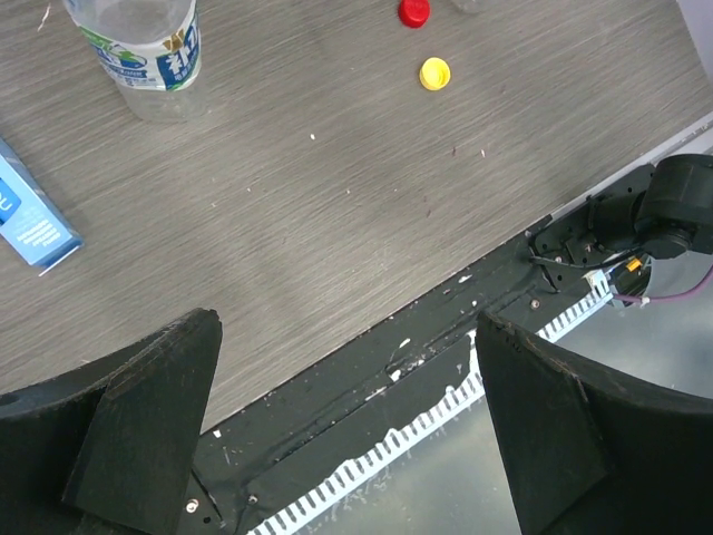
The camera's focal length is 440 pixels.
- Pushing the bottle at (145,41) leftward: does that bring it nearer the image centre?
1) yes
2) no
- 2) no
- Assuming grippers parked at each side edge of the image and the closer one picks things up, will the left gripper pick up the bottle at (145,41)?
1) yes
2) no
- 1) yes
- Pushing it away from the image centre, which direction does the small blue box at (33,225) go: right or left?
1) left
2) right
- 1) left
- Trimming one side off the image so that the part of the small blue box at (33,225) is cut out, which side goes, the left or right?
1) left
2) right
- 1) left
